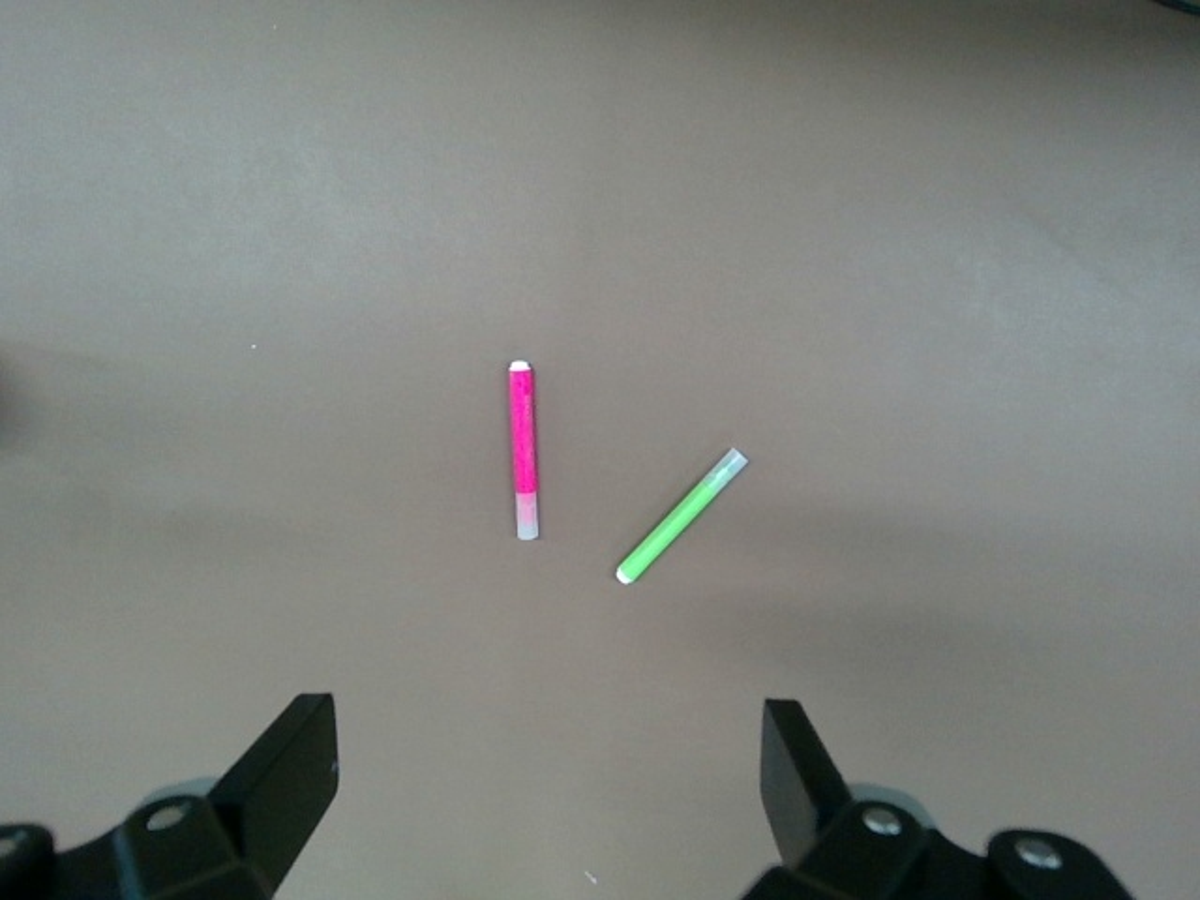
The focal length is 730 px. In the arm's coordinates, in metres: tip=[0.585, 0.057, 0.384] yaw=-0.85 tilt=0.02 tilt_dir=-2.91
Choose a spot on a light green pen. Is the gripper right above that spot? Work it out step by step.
Light green pen: at (709, 486)
Going straight down, the gripper lands at: (590, 462)
Error right in the image ≈ 0.088 m
Error up in the image ≈ -0.018 m
Image right, in the arm's axes = (cos(yaw), sin(yaw)) = (cos(-0.85), sin(-0.85)) = (0.660, -0.751)
Image up, in the arm's axes = (-sin(yaw), cos(yaw)) = (0.751, 0.660)
Move = error right · image right + error up · image up = 0.088 · (0.660, -0.751) + (-0.018) · (0.751, 0.660) = (0.045, -0.078) m
New position = tip + move = (0.585, 0.057) + (0.045, -0.078) = (0.630, -0.021) m
Length of the move = √(0.045² + (-0.078)²) = 0.090 m
Lined up (within 0.02 m)? 0.090 ≥ 0.02, so no
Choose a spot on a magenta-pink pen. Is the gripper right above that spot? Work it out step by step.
Magenta-pink pen: at (518, 374)
Going straight down, the gripper lands at: (590, 462)
Error right in the image ≈ -0.050 m
Error up in the image ≈ 0.068 m
Image right, in the arm's axes = (cos(yaw), sin(yaw)) = (cos(-0.85), sin(-0.85)) = (0.660, -0.751)
Image up, in the arm's axes = (-sin(yaw), cos(yaw)) = (0.751, 0.660)
Move = error right · image right + error up · image up = -0.050 · (0.660, -0.751) + 0.068 · (0.751, 0.660) = (0.018, 0.082) m
New position = tip + move = (0.585, 0.057) + (0.018, 0.082) = (0.603, 0.139) m
Length of the move = √(0.018² + 0.082²) = 0.084 m
Lined up (within 0.02 m)? 0.084 ≥ 0.02, so no
